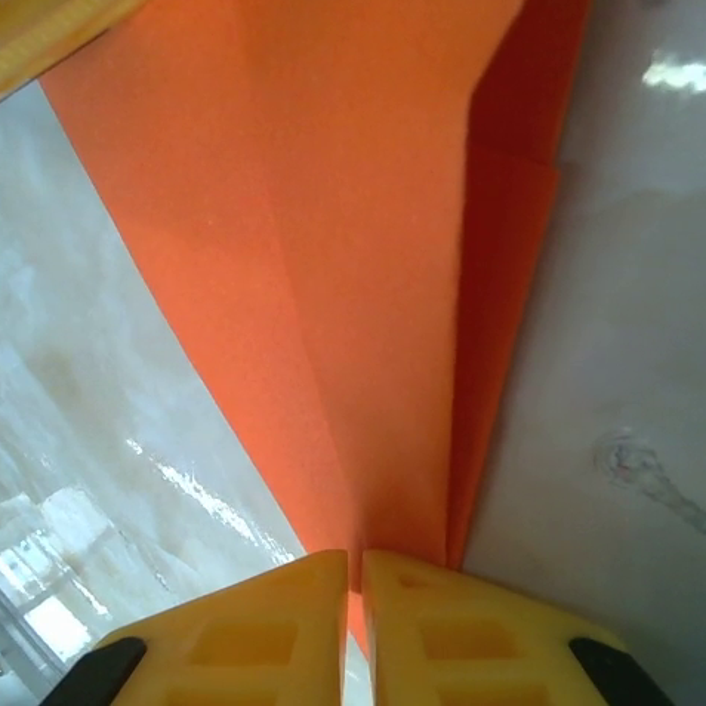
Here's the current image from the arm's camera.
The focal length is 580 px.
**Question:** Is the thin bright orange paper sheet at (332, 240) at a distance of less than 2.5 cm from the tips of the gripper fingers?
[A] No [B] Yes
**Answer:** [A] No

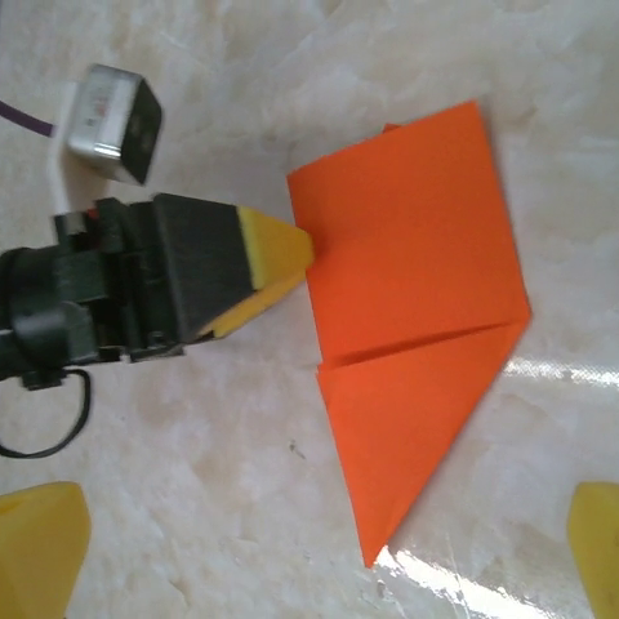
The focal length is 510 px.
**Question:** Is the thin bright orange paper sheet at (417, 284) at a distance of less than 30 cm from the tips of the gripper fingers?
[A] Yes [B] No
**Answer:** [A] Yes

